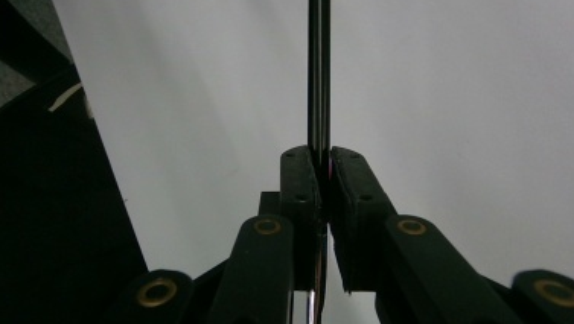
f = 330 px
range to the spot at pixel 535,50: 19.5 cm
range to the spot at pixel 439,180: 19.1 cm
range to the spot at pixel 17,260: 21.7 cm
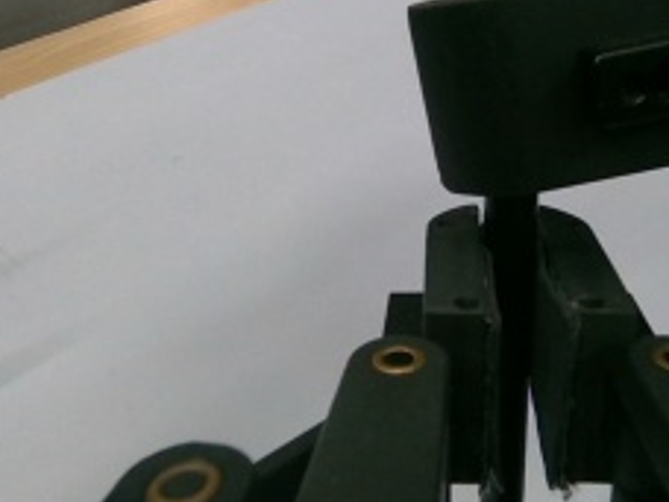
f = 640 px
range to the spot at pixel 203,356: 26.2 cm
range to the spot at pixel 638,145: 5.9 cm
range to the spot at pixel 623,365: 7.0 cm
